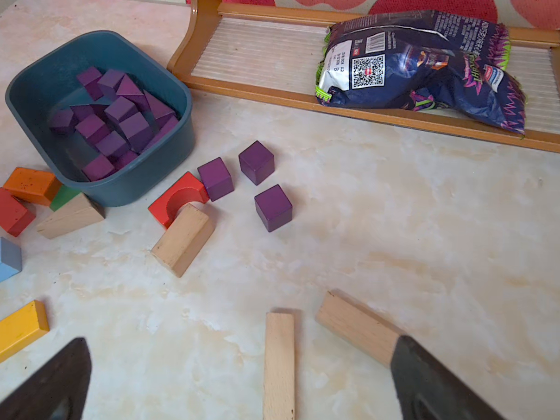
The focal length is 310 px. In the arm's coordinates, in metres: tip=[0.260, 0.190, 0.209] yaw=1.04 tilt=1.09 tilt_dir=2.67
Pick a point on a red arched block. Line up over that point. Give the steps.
Red arched block: at (187, 191)
Going straight down, the gripper lands at: (266, 394)
Error right in the picture ≈ -0.077 m
Error up in the picture ≈ 0.172 m
Picture right, in the arm's axes = (cos(yaw), sin(yaw)) = (cos(1.04), sin(1.04)) = (0.506, 0.862)
Picture up, in the arm's axes = (-sin(yaw), cos(yaw)) = (-0.862, 0.506)
Move = error right · picture right + error up · picture up = -0.077 · (0.506, 0.862) + 0.172 · (-0.862, 0.506) = (-0.187, 0.021) m
Goal = tip + move = (0.260, 0.190) + (-0.187, 0.021) = (0.073, 0.211) m
Distance to move = √((-0.187)² + 0.021²) = 0.188 m
Already lined up (within 0.02 m)? 0.188 ≥ 0.02, so no
